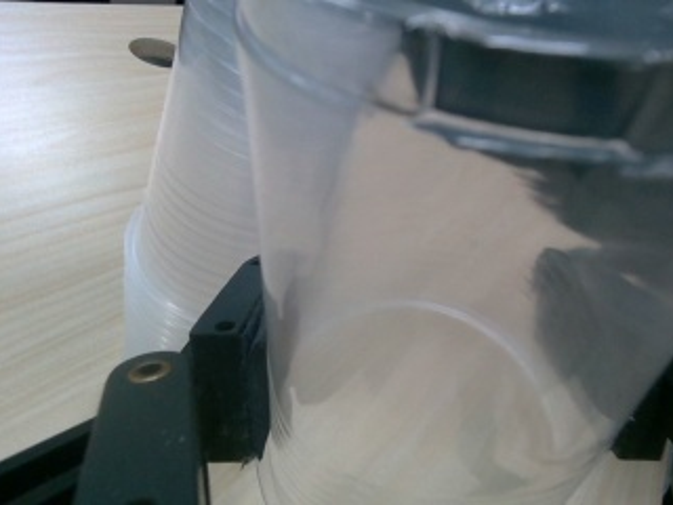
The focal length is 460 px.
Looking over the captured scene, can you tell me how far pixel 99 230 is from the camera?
0.886 ft

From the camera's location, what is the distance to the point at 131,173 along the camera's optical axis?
30.7 cm

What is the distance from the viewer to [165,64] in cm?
41.0

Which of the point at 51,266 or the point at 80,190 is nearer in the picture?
the point at 51,266

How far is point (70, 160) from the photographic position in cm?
29.7

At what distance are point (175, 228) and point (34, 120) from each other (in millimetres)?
240

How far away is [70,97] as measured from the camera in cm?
33.7

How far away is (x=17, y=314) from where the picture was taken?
22.3 centimetres

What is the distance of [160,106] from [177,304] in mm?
274

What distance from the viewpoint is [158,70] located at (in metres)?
0.400

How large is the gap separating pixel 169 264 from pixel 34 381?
0.114 meters

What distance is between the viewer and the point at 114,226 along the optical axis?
27.5cm

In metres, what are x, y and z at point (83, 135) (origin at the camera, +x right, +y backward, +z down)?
(-0.167, -0.316, -0.077)

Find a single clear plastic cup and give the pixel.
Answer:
[476,316]

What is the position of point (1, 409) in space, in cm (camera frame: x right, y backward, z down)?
(-13.5, -19.6, 6.3)

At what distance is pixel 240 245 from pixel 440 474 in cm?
8.0

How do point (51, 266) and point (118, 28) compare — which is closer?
point (51, 266)

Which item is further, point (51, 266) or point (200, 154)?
point (51, 266)
